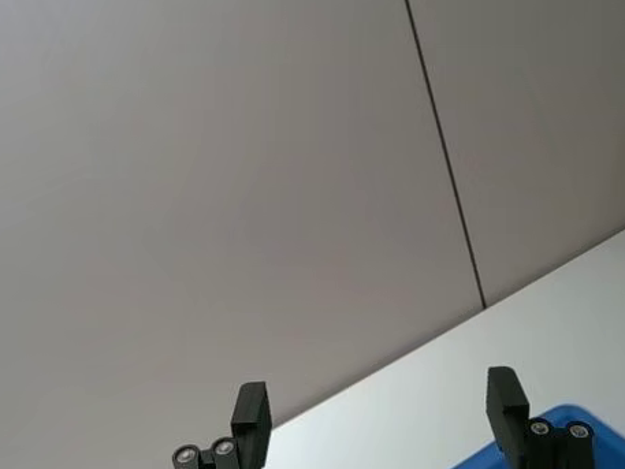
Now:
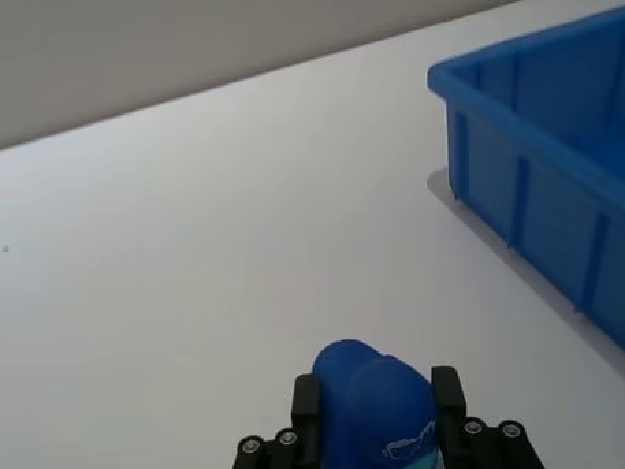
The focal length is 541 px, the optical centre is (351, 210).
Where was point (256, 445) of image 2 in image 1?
on the gripper
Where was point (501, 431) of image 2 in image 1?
on the gripper
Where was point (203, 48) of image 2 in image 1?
[189, 441]
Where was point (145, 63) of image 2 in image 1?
[140, 468]
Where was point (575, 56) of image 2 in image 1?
out of view
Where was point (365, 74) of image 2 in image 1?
[330, 449]
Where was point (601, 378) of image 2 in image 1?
out of view
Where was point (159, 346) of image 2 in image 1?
out of view
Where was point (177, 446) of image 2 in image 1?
out of view
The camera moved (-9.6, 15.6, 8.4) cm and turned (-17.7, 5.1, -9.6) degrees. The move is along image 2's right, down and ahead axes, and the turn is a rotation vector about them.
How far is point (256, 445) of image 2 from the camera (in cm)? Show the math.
In image 1: it moves with the camera, so can't triangulate
Depth by eye ≈ 15.1 cm
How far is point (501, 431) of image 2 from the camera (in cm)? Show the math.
In image 1: it moves with the camera, so can't triangulate
Depth by eye ≈ 15.1 cm
